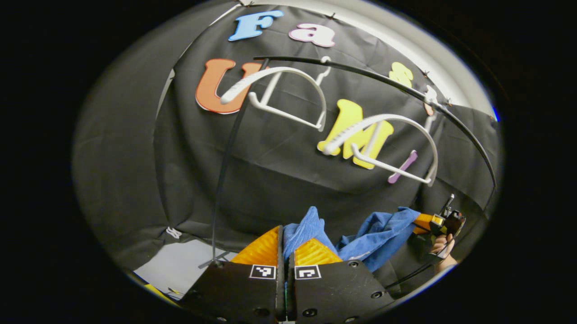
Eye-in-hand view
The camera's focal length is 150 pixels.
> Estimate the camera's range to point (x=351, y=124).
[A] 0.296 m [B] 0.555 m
[B] 0.555 m
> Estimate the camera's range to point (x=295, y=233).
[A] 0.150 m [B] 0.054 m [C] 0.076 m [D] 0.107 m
[D] 0.107 m
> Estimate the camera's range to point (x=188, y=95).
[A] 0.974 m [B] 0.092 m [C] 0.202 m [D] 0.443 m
[D] 0.443 m
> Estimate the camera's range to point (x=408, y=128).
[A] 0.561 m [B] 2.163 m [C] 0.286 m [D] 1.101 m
[A] 0.561 m
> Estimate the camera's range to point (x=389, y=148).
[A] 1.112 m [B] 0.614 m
[B] 0.614 m
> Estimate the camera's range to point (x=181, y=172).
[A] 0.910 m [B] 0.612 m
[B] 0.612 m
